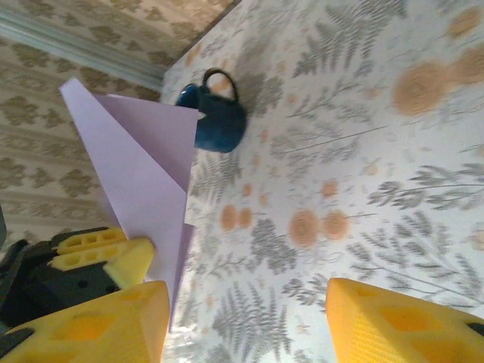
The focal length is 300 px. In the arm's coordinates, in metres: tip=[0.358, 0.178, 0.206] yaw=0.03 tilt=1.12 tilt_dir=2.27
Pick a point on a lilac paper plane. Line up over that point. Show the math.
Lilac paper plane: pixel (138, 140)
Spot straight below the gripper: (463, 286)
Gap right in the image: about -0.103 m
Gap up in the image: about 0.096 m
Image right, in the arm's axes = (cos(yaw), sin(yaw)) = (cos(0.03), sin(0.03)) = (1.000, 0.030)
Image up, in the arm's axes = (-sin(yaw), cos(yaw)) = (-0.030, 1.000)
Move = gap right * image right + gap up * image up = -0.103 * (1.000, 0.030) + 0.096 * (-0.030, 1.000) = (-0.106, 0.093) m
Goal = tip + move = (0.358, 0.178) + (-0.106, 0.093) = (0.252, 0.271) m
Distance to move = sqrt((-0.106)^2 + 0.093^2) = 0.141 m
Already lined up (within 0.02 m)? 0.141 >= 0.02, so no
